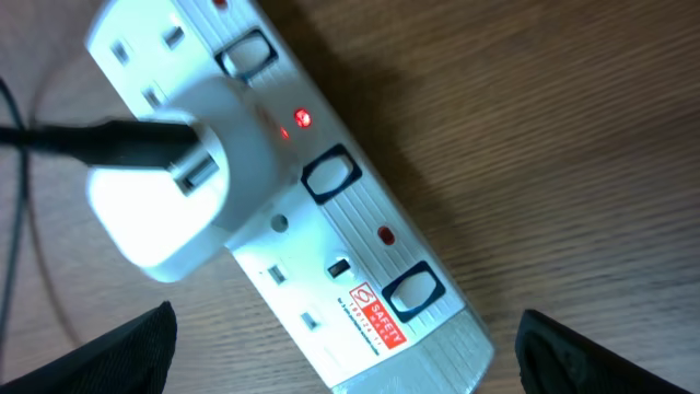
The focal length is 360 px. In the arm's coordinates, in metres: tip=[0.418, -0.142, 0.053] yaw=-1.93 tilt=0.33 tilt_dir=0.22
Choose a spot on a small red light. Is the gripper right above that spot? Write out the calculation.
Small red light: at (302, 116)
Where the gripper would land: (366, 273)
Error right in the image ≈ -0.026 m
Error up in the image ≈ 0.058 m
Image right, in the arm's axes = (cos(yaw), sin(yaw)) = (cos(-1.93), sin(-1.93)) = (-0.352, -0.936)
Image up, in the arm's axes = (-sin(yaw), cos(yaw)) = (0.936, -0.352)
Move = error right × image right + error up × image up = -0.026 × (-0.352, -0.936) + 0.058 × (0.936, -0.352) = (0.063, 0.004) m
New position = tip + move = (0.418, -0.142) + (0.063, 0.004) = (0.481, -0.138) m
Distance to move = √(0.063² + 0.004²) = 0.063 m
Lined up (within 0.02 m)? 0.063 ≥ 0.02, so no
